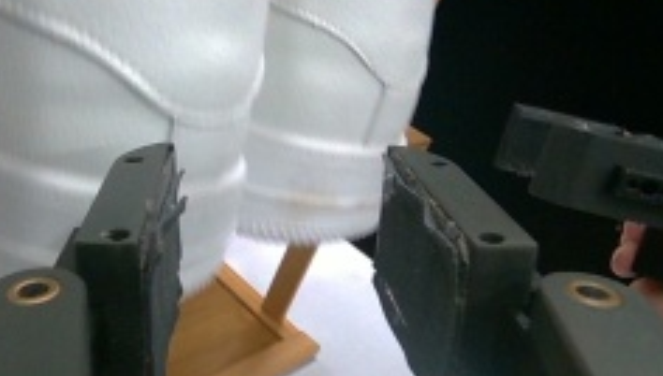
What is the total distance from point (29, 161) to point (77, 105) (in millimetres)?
17

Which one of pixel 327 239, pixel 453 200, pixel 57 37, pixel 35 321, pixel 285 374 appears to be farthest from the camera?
pixel 285 374

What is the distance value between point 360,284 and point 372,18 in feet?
1.398

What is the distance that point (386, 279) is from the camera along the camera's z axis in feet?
0.380

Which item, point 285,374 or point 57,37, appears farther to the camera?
point 285,374

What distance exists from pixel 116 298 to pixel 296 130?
106 millimetres

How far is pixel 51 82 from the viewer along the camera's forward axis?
0.123 metres

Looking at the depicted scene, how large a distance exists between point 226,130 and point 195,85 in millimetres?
16

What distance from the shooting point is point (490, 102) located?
4.128ft

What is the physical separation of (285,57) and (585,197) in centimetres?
10.0

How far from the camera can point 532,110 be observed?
0.231m

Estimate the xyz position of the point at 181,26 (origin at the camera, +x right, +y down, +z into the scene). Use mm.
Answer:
(-32, -35, 129)

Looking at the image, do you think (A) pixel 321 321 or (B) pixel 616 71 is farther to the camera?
(B) pixel 616 71

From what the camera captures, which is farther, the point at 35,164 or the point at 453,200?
the point at 35,164

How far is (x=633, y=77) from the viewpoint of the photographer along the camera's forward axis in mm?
1126

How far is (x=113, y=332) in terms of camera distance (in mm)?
78

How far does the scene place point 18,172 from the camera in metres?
0.127

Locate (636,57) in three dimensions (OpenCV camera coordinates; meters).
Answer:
(0.509, -0.220, 1.121)

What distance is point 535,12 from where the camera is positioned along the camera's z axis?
120.1cm

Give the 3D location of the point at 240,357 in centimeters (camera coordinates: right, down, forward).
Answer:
(-6.5, 12.0, 42.3)

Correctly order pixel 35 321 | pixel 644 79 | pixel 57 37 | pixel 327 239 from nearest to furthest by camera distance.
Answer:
pixel 35 321
pixel 57 37
pixel 327 239
pixel 644 79

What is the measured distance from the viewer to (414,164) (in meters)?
0.108

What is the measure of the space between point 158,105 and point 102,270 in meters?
0.065
